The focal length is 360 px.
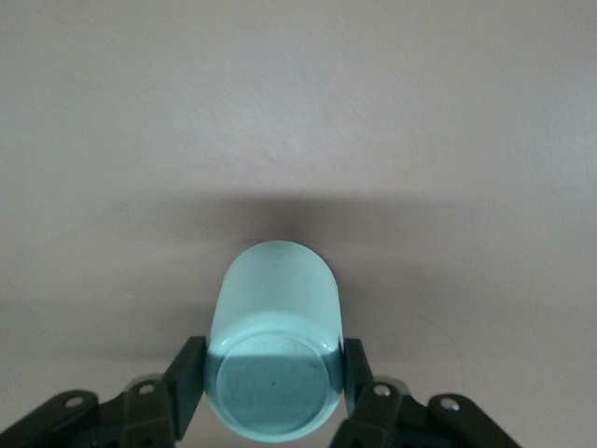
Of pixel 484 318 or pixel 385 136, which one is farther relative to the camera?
pixel 484 318

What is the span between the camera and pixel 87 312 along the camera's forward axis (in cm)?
22.8

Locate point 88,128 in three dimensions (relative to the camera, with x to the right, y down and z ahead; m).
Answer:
(-0.125, -0.057, 0.211)

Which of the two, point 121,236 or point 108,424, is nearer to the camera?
point 108,424

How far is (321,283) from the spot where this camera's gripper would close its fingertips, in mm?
41

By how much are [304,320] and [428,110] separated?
15.2cm

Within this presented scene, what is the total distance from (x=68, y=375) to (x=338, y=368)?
0.641 feet

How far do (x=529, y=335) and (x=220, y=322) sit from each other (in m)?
0.215

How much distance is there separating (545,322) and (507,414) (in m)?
0.071

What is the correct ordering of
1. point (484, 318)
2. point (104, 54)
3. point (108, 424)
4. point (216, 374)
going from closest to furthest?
point (108, 424) < point (216, 374) < point (104, 54) < point (484, 318)

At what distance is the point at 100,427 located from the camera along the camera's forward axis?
0.340 feet

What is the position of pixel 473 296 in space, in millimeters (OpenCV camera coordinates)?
(114, 47, 238)

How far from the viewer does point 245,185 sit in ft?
0.722

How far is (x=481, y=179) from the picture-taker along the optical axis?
22.6 cm

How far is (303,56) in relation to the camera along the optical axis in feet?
0.689

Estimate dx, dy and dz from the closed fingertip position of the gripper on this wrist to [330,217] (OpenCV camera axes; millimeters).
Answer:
(29, -64, 62)

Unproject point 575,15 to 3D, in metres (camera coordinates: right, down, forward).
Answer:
(0.162, -0.124, 0.213)

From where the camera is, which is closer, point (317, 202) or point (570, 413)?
point (317, 202)

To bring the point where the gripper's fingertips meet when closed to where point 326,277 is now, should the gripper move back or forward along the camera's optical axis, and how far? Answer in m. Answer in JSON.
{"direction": "forward", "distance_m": 0.034}

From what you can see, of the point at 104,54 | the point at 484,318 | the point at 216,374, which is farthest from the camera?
the point at 484,318

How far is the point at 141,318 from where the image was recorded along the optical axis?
230 mm

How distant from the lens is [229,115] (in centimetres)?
21.3

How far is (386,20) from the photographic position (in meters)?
0.209

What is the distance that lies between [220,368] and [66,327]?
5.96 inches

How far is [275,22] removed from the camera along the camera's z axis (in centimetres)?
20.6

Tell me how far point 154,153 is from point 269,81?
0.080 m

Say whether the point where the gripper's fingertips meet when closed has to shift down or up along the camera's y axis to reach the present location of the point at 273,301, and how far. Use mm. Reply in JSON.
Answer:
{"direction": "up", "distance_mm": 29}
